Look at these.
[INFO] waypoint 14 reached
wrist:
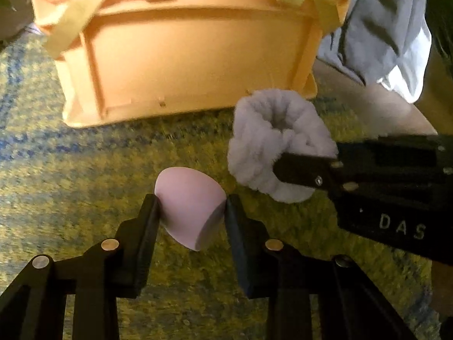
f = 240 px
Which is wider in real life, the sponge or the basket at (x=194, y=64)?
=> the basket
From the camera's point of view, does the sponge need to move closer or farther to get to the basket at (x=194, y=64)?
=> farther
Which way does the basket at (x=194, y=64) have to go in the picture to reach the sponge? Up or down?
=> down
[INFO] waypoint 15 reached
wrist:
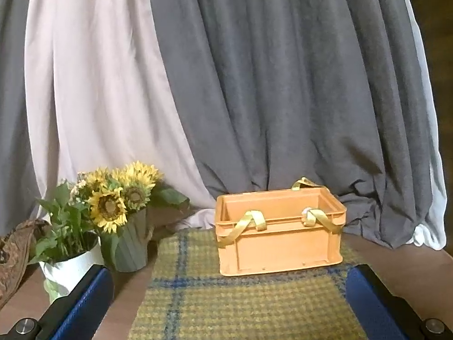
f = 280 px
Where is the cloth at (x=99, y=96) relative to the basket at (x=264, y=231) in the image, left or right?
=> left
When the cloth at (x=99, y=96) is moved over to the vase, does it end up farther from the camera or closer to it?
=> closer
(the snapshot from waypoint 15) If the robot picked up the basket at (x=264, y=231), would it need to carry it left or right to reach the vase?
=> left
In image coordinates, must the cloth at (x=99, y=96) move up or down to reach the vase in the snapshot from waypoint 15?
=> down
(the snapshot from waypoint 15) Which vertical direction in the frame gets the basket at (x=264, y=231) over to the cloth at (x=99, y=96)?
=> up
